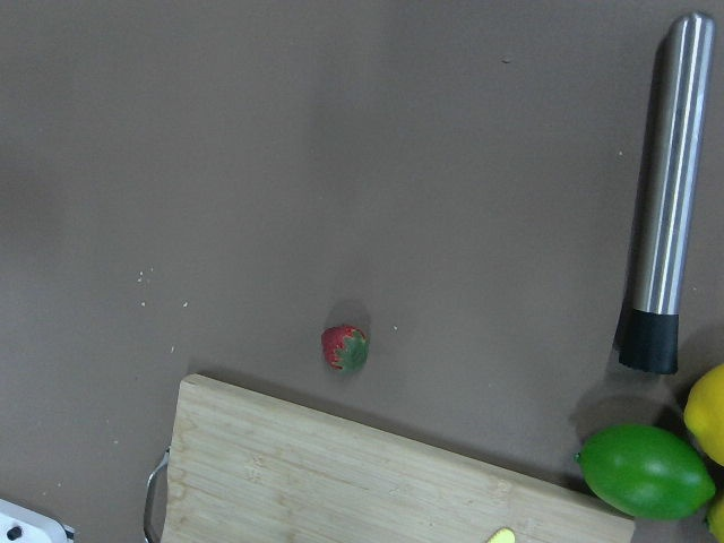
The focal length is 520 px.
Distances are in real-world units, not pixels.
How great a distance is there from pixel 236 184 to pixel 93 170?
4.94 inches

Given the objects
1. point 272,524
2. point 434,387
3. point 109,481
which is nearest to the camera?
point 434,387

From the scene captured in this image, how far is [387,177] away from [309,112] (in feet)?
0.238

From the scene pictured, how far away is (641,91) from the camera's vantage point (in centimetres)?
31.6

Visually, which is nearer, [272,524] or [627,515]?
[627,515]

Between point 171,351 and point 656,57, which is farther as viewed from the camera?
point 171,351

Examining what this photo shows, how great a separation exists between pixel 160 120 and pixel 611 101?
1.038 feet

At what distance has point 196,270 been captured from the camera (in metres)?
0.403

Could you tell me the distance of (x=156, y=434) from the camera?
1.406ft

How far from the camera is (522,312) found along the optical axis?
34.8 centimetres

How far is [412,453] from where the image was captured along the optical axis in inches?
14.23

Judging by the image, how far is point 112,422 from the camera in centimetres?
43.8

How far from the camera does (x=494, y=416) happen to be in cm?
36.0

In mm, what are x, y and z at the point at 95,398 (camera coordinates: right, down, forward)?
(-225, 108, 439)

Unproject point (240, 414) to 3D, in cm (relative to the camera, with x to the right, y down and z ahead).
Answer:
(-9.2, 10.8, 39.0)

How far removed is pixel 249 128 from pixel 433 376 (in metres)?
0.222

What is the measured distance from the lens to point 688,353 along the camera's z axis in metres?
0.325

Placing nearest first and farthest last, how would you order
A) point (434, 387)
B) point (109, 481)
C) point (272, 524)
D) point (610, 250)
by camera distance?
point (610, 250), point (434, 387), point (272, 524), point (109, 481)

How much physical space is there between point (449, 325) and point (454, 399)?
2.09 inches

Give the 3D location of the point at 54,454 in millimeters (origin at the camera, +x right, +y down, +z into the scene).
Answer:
(-270, 162, 457)

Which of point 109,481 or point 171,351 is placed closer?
point 171,351

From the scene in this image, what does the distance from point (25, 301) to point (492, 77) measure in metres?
0.416

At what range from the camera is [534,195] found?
338mm
